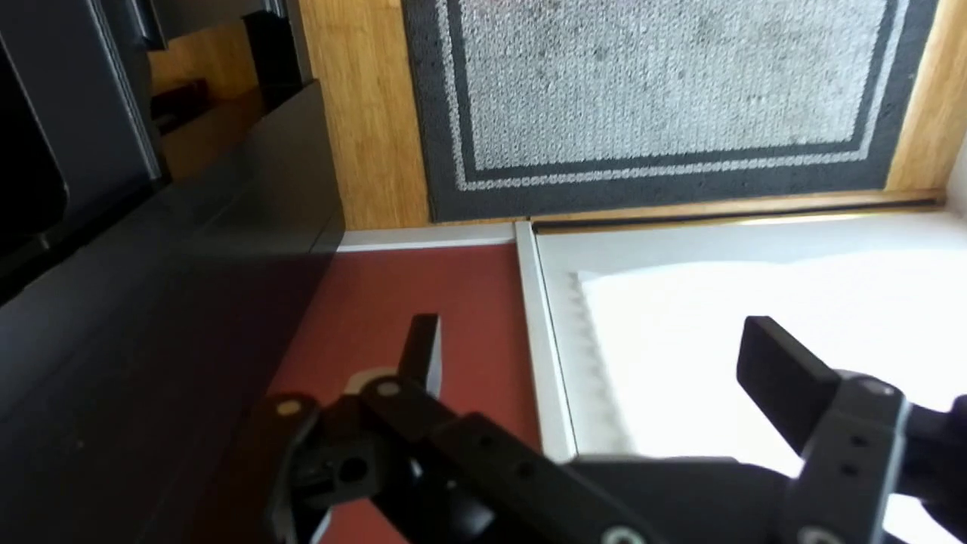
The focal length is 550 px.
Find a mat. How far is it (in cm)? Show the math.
Position in the image: (664, 90)
Edge pixels: (418, 111), (906, 111)
Span in pixels = 906 − 418 = 488 px
Physical span ≈ 109.1 cm
Depth = focal length × physical span ÷ span in pixels = 550 × 109.1 ÷ 488 = 123.0 cm
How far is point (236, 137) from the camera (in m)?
0.828
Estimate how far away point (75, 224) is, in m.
0.520
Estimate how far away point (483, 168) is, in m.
1.329
